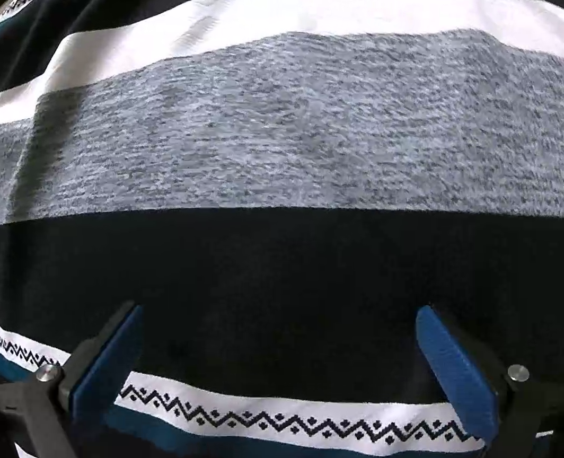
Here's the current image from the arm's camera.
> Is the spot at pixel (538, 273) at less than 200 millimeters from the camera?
yes
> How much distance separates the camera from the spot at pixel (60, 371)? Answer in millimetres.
66
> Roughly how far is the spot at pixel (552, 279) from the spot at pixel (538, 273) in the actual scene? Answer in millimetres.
7
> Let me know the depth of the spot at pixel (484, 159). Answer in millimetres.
97
